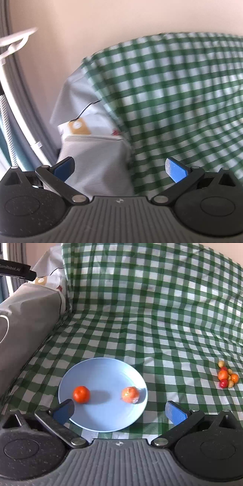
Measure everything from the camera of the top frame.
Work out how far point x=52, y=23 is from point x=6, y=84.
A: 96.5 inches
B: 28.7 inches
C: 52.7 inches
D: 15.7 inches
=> D: 15.7 inches
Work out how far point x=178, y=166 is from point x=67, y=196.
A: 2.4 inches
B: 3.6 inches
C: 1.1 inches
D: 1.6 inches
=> B: 3.6 inches
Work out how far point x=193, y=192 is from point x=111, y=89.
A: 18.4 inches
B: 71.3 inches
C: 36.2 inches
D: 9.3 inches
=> A: 18.4 inches
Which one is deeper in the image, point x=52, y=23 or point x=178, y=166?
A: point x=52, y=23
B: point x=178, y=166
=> A: point x=52, y=23
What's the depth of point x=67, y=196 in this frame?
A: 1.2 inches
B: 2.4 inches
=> B: 2.4 inches
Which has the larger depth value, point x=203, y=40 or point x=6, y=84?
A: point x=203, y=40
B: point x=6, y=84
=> A: point x=203, y=40
